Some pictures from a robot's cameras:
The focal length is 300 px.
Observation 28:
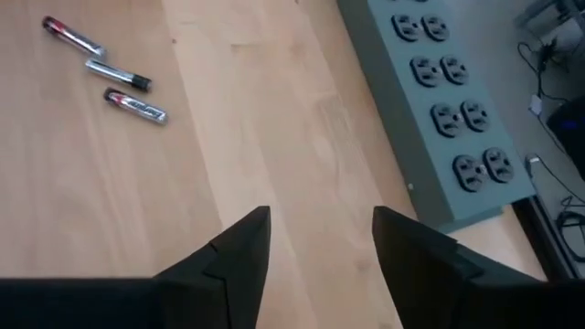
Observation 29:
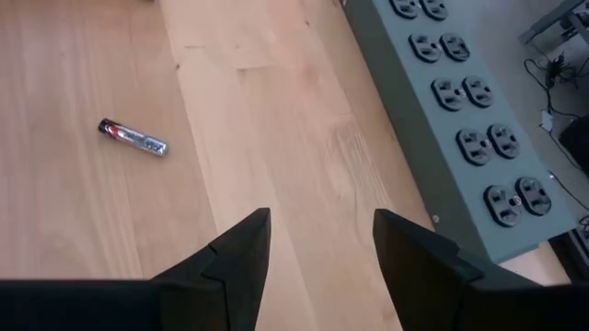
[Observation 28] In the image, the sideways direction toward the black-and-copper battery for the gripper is left.
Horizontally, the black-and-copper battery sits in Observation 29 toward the left.
